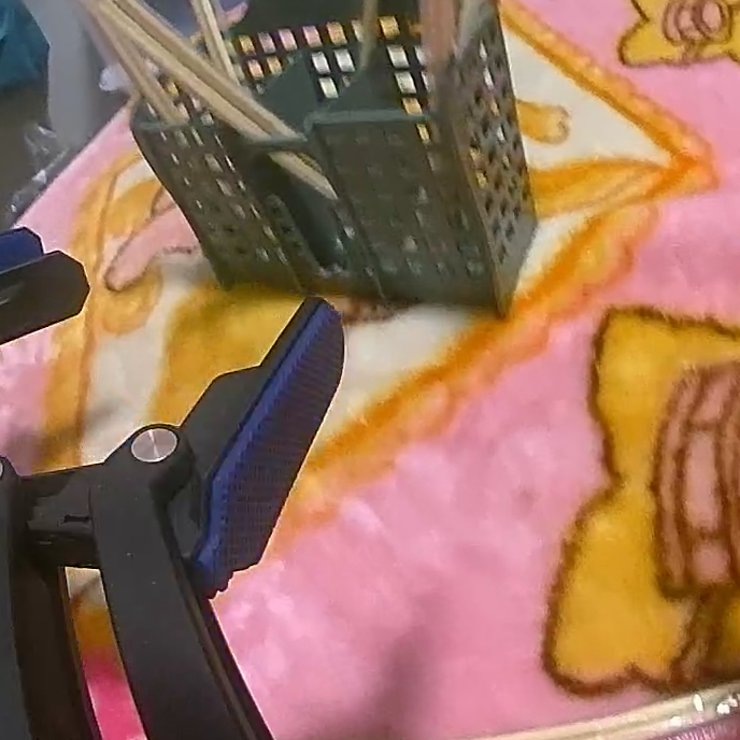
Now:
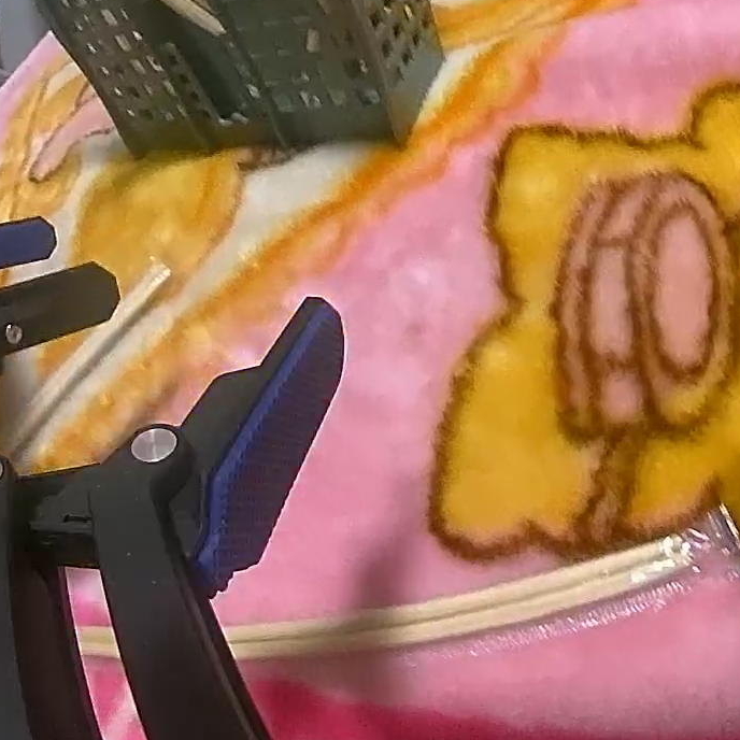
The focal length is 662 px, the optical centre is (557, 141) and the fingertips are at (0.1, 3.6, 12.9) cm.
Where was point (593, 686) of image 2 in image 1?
out of view
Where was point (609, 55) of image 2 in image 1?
[698, 242]
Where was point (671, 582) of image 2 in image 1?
out of view
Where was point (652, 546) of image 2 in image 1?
[734, 684]
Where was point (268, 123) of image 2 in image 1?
[369, 278]
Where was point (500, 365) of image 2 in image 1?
[605, 533]
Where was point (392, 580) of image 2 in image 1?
[509, 711]
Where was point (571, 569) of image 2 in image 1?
[668, 703]
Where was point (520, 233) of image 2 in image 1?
[620, 414]
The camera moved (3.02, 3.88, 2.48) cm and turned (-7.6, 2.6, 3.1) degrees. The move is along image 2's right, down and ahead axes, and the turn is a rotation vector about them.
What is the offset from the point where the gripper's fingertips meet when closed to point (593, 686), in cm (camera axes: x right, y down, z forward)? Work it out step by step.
Same point in image 1: out of view, so can't triangulate
Depth by eye ~ 11.1 cm
Right of the camera ~ 0.8 cm
Down from the camera ~ 12.3 cm
Offset = (right, down, depth) - fingertips = (0.8, 12.3, 11.1) - (0.1, 3.6, 12.9) = (0.7, 8.7, -1.8) cm
Between the fingers? no
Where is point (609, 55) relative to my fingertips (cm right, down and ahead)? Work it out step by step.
Same point in image 1: (698, 242)
Lens distortion: small
Corrected for the turn = (698, 242) rotated by (7.6, -2.6, -3.1) degrees = (668, 146)
Parallax in y = 146 - 55 = 91 px
Pixels from centre = 146 - 141 = 5 px
Depth = (focal length * move down - pixels from centre * move ahead) / parallax = (662 * 3.88 - 5 * 2.48) / 91 = (2568.56 - 12.4) / 91 = 2556.16 / 91 = 28.1 cm
Right of the camera = (x - centre x) * depth / focal length = (609 - 557) * 28.1 / 662 = 2.2 cm
Down from the camera = (y - centre y) * depth / focal length = (55 - 141) * 28.1 / 662 = -3.7 cm
Offset = (right, down, depth) - fingertips = (2.2, -3.7, 28.1) - (0.1, 3.6, 12.9) = (2.1, -7.3, 15.2) cm
Between the fingers? no
